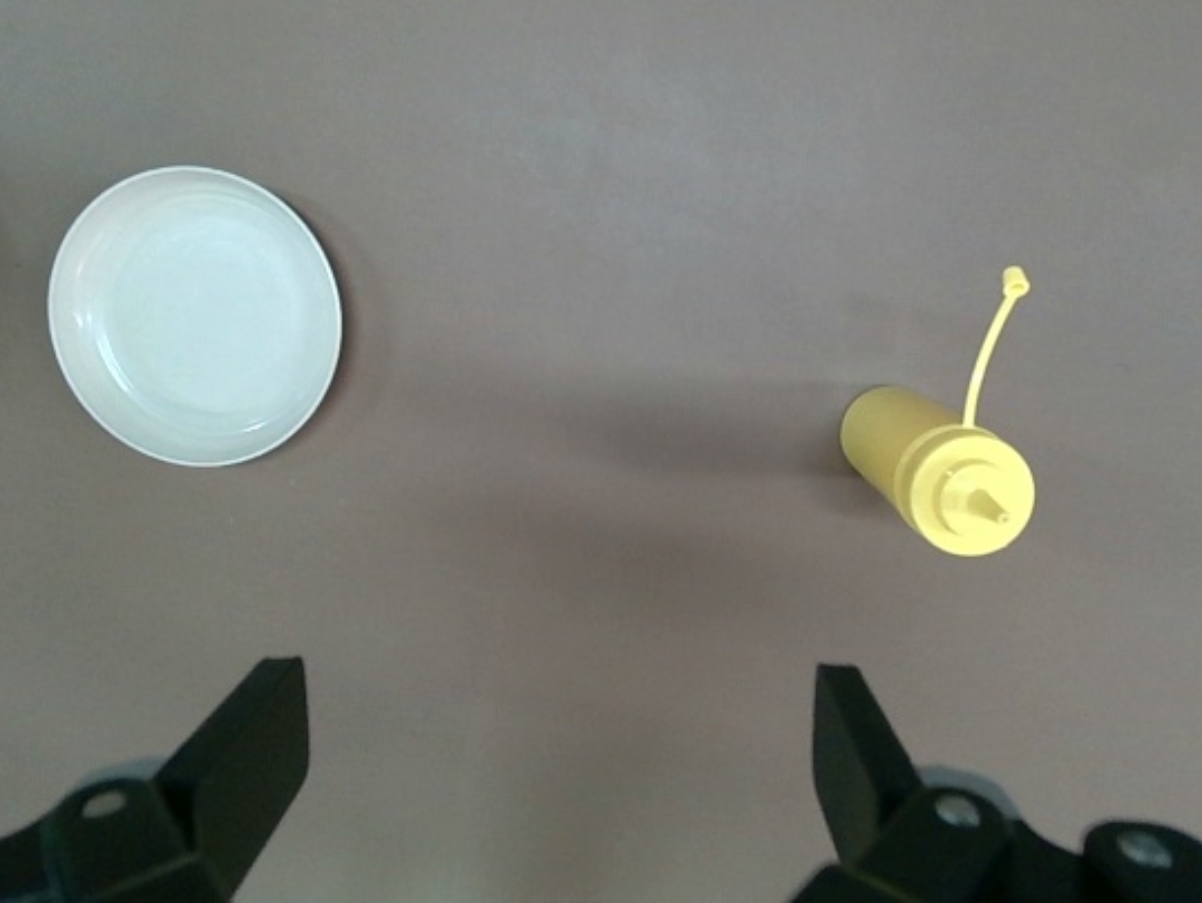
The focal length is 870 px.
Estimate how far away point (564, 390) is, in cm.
58.7
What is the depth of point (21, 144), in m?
0.581
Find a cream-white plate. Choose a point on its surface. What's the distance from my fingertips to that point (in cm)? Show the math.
Where the fingertips would meet: pixel (567, 685), depth ≈ 16.4 cm
Cream-white plate: pixel (195, 300), depth ≈ 58.5 cm
Ahead = object depth - fingertip depth = 58.5 - 16.4 = 42.1 cm
Right of the fingertips ≈ -28.1 cm
Down from the fingertips ≈ -10.7 cm
Total distance = √(ahead² + right² + down²) = √(42.1² + (-28.1)² + (-10.7)²) = 51.7 cm
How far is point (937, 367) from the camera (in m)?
0.575
